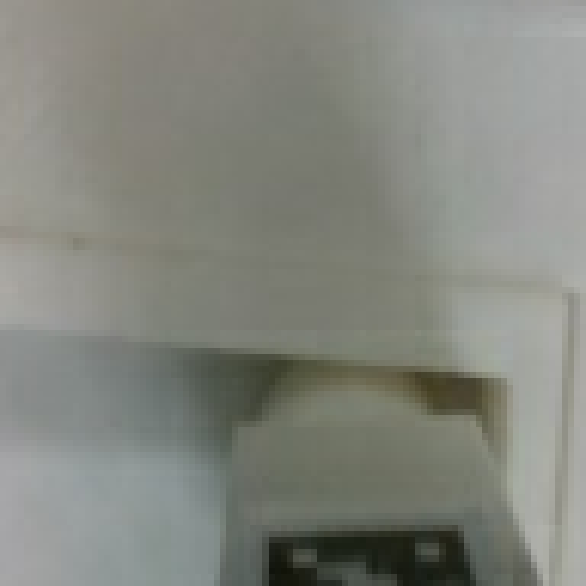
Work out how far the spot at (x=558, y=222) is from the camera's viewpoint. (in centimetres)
about 11.6cm
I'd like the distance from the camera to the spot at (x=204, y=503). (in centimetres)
about 14.9cm
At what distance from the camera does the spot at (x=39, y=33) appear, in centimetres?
about 11.7cm
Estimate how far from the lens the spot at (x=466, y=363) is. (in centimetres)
about 11.8cm
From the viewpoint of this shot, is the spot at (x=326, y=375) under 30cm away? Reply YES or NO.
YES
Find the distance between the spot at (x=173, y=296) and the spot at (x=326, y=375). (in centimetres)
about 2.0cm
